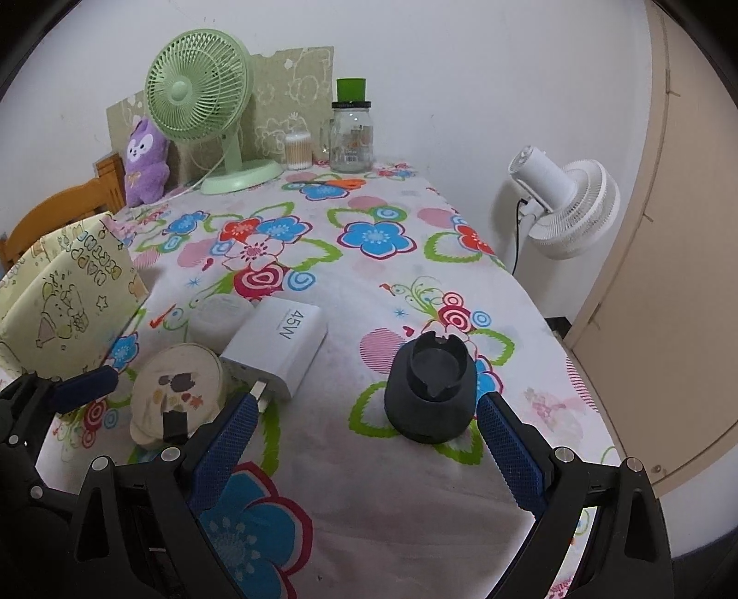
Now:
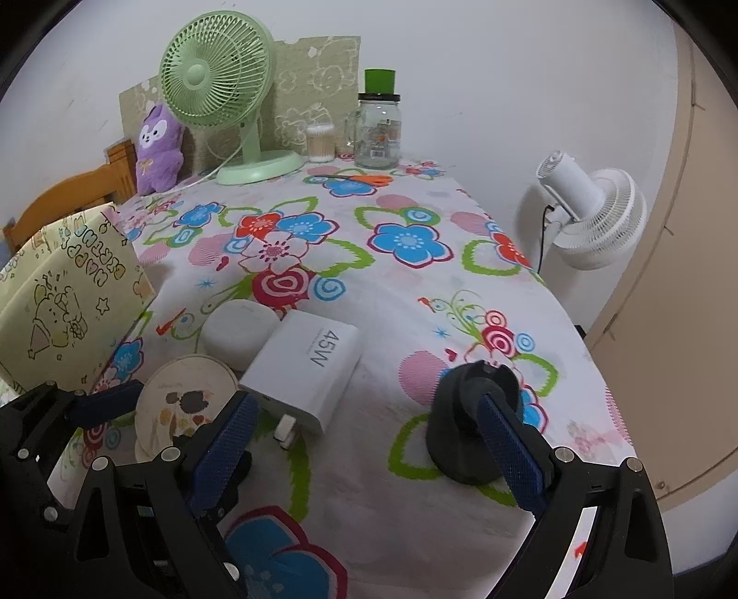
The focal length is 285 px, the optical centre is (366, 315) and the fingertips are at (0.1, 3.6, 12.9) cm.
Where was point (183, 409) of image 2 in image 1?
[173, 389]
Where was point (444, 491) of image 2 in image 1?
[402, 448]
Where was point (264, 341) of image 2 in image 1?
[240, 323]
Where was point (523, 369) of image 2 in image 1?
[478, 342]
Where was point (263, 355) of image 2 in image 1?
[239, 334]
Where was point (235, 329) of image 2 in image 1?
[217, 317]
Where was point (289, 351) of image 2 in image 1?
[261, 328]
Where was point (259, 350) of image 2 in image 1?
[236, 331]
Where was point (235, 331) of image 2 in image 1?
[218, 319]
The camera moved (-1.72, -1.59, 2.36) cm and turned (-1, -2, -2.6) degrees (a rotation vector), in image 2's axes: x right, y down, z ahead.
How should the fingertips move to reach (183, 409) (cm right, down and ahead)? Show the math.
Match in image 1: (173, 389)
Lens distortion: too large to triangulate
Depth by eye ≈ 12.7 cm
Right of the camera ≈ -10.1 cm
Down from the camera ≈ 5.2 cm
Offset = (right, down, depth) - fingertips = (-10.1, 5.2, 12.7) - (0.1, 3.6, 12.9) = (-10.2, 1.6, -0.2) cm
Between the fingers? no
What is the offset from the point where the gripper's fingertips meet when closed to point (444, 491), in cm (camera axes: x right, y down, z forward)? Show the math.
Match in image 1: (402, 448)
Lens distortion: too large to triangulate
Depth by eye ≈ 11.2 cm
Right of the camera ≈ 3.7 cm
Down from the camera ≈ 8.3 cm
Offset = (right, down, depth) - fingertips = (3.7, 8.3, 11.2) - (0.1, 3.6, 12.9) = (3.6, 4.7, -1.7) cm
Between the fingers? no
